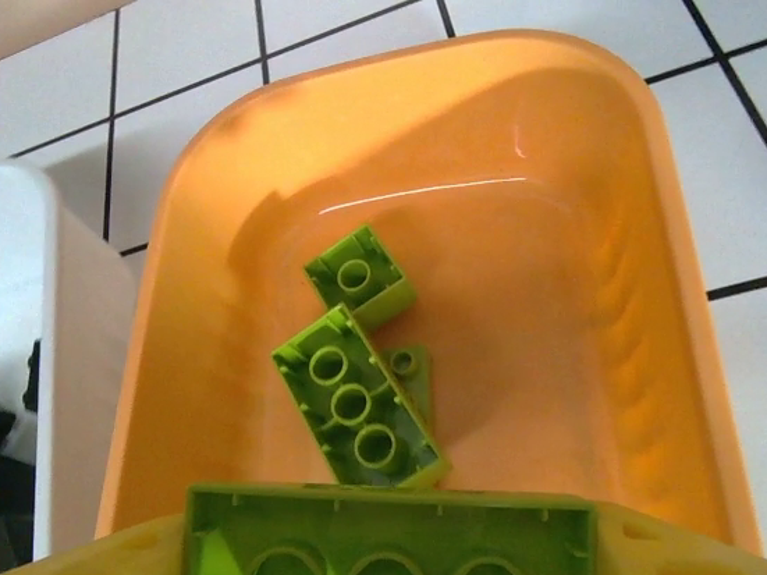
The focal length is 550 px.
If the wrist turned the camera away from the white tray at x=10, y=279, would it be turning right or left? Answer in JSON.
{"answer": "right"}
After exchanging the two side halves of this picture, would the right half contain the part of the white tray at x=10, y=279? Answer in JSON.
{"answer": "yes"}
